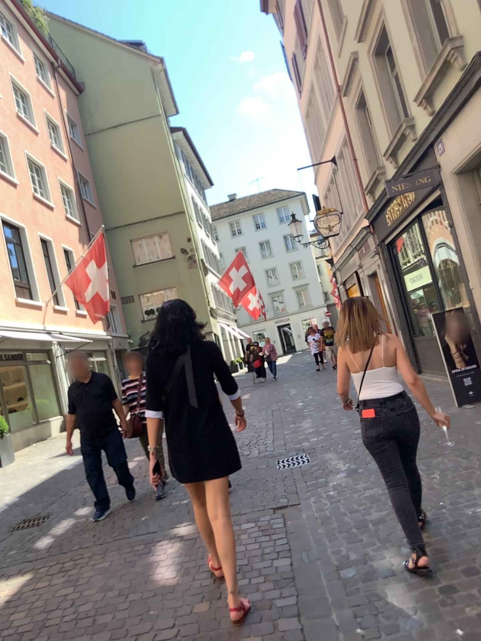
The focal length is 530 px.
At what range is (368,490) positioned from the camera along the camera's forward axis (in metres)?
4.31

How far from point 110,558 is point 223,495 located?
64.4 inches

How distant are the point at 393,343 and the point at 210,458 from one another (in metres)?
1.23

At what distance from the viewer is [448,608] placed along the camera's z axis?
7.84 ft

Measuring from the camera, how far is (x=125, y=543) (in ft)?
14.0

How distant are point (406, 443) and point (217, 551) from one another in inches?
46.7

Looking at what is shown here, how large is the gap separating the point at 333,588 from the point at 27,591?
7.01 feet

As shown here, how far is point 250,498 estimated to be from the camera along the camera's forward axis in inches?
187

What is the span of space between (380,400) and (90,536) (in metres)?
3.04

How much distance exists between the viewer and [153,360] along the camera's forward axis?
9.80ft

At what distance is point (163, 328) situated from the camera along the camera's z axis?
9.66 ft

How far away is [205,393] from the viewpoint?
290cm

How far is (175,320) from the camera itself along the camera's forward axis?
2.93 m

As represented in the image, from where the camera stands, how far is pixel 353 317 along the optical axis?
3.08 m

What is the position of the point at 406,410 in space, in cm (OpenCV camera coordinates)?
(93, 52, 301)

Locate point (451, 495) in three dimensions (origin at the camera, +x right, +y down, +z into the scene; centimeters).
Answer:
(148, 126, 377)

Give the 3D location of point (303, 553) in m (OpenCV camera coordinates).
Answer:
(0.39, 1.49, 3.38)
